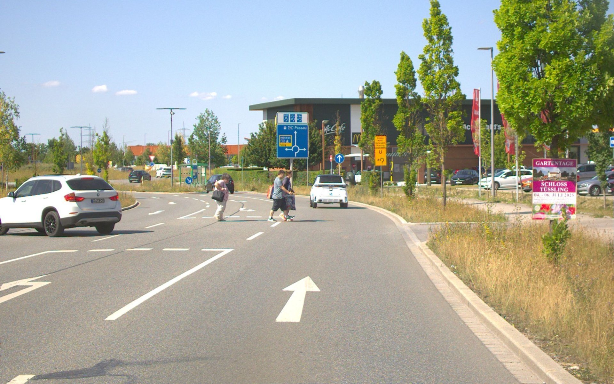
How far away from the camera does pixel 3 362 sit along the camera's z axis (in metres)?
8.71

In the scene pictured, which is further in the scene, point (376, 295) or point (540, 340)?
point (376, 295)

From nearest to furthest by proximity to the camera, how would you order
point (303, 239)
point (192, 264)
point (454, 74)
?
1. point (192, 264)
2. point (303, 239)
3. point (454, 74)

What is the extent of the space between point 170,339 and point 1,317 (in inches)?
98.0

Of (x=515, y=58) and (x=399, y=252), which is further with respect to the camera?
(x=399, y=252)

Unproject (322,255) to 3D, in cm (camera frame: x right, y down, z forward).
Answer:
(32, 123, 2016)

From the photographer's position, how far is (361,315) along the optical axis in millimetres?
11727

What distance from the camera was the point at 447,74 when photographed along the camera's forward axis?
117 ft

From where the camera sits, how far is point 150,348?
9.46 metres

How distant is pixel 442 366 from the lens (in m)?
8.62

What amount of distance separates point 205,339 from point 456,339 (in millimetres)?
2279

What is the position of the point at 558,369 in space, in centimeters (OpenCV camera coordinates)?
(184, 131, 796)

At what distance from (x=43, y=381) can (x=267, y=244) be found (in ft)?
49.7

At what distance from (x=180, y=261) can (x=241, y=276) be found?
2737 millimetres

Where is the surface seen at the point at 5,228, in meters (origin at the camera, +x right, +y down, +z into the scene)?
(-8.02, 1.07, 29.38)

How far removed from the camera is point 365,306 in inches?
493

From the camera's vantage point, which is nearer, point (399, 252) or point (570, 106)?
point (570, 106)

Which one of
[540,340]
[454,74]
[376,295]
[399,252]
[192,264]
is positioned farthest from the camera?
[454,74]

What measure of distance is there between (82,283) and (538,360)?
26.5 feet

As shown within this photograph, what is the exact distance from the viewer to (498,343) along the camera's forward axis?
9845mm

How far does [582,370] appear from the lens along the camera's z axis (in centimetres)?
801

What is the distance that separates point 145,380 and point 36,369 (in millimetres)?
923

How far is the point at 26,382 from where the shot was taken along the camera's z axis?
7927 millimetres
